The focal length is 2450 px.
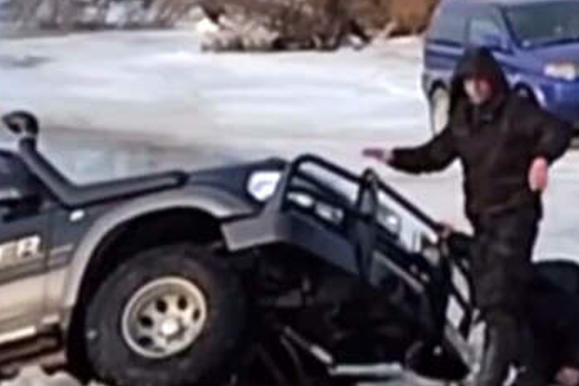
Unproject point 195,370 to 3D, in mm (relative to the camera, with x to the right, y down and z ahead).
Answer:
(-379, 714, 9872)

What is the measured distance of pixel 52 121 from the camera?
2883 centimetres

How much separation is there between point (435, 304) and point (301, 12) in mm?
41942

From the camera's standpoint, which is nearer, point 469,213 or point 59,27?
point 469,213

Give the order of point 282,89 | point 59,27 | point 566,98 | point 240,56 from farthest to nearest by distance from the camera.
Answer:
point 59,27
point 240,56
point 282,89
point 566,98

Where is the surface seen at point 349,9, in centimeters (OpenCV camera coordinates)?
(129, -394, 5240)

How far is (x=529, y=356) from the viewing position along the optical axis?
10230mm

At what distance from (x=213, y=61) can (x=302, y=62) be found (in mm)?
1645

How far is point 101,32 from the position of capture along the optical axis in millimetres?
58869

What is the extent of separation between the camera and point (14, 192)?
1028 cm

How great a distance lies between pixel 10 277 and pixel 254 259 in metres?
1.02

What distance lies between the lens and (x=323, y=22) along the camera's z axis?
51794mm

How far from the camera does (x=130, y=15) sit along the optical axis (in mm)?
60627

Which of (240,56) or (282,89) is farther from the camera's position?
(240,56)

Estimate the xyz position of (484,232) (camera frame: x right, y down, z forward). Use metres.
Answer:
(0.81, 0.16, 10.20)

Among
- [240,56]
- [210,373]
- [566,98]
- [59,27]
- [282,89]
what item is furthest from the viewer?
[59,27]

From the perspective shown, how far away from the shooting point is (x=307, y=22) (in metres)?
51.8

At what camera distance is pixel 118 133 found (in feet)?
87.5

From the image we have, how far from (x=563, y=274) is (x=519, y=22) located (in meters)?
15.1

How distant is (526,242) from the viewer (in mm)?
10108

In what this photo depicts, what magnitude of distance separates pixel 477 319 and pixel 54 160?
13.0m

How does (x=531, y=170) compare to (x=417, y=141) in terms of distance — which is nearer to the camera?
(x=531, y=170)

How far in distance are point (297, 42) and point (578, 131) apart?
27541 mm
